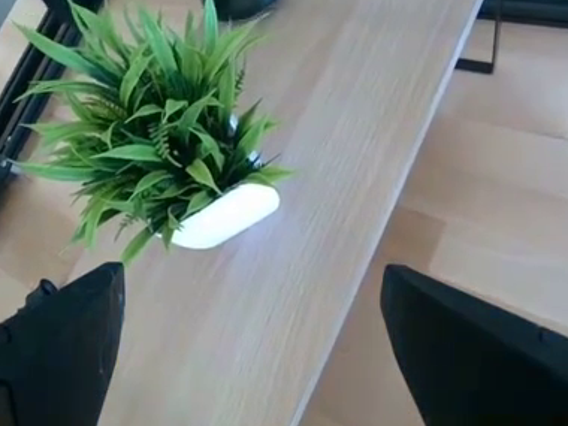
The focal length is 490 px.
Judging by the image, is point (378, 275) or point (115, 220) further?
point (378, 275)

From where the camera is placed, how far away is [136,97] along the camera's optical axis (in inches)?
7.94

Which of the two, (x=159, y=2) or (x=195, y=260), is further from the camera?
(x=159, y=2)

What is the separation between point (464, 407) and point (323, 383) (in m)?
0.350

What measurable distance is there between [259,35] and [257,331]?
0.707ft

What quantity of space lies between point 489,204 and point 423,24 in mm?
168

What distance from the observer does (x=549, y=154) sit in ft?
1.372

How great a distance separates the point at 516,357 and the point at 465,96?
1.377 ft

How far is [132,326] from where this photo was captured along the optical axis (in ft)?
1.064

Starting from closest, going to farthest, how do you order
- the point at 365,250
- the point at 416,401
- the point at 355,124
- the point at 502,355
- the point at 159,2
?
the point at 502,355
the point at 416,401
the point at 365,250
the point at 355,124
the point at 159,2

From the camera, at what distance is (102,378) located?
8.8 centimetres

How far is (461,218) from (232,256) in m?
0.209

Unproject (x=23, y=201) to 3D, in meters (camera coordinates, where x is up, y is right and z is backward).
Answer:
(0.015, -0.338, -0.589)

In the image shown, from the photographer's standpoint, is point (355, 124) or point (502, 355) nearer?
point (502, 355)

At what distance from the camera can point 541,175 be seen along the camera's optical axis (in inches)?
16.34

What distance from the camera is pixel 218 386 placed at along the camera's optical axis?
29.3cm

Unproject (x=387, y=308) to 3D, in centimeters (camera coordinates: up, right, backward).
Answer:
(-2.0, 2.2, -10.8)

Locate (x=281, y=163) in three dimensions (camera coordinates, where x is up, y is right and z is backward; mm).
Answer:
(33, -3, -326)

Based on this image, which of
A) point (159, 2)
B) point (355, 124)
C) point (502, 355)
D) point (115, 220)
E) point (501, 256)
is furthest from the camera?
point (159, 2)

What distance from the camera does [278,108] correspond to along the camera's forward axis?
339mm

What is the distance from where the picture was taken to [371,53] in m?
0.329

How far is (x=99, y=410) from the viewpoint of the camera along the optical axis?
0.290ft

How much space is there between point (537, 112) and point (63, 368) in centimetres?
44.6
